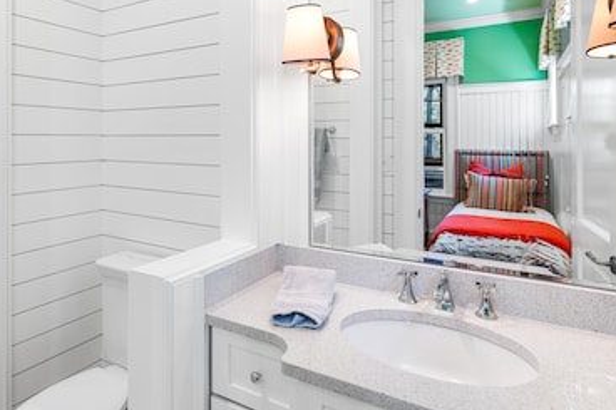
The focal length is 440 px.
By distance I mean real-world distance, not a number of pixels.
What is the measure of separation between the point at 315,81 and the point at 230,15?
15.0 inches

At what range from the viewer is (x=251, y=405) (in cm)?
120

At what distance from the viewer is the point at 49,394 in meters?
1.49

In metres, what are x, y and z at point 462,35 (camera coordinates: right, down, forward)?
(0.46, -0.52, 1.39)

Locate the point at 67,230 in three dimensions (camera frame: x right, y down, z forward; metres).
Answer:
(-1.08, 0.12, 1.85)

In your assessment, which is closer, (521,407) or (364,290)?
(521,407)

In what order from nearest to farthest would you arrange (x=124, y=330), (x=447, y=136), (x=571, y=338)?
(x=571, y=338)
(x=447, y=136)
(x=124, y=330)

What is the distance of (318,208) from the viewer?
163 centimetres

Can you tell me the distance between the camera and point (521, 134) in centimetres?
138

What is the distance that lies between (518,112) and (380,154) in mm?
411

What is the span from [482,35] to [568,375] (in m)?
0.90

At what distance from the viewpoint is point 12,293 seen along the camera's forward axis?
165cm

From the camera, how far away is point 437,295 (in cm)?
136

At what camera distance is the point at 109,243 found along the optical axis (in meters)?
2.01

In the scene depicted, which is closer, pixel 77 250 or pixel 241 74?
pixel 241 74

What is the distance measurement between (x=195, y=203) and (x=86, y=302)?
757 mm

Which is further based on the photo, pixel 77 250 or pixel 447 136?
pixel 77 250

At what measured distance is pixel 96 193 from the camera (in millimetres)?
1983

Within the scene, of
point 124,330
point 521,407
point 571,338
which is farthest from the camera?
point 124,330

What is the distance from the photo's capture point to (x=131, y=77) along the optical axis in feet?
6.11

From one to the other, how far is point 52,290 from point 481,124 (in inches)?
69.8

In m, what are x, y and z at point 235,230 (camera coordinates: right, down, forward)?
(-0.26, 0.08, 1.53)

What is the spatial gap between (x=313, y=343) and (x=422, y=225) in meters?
0.58
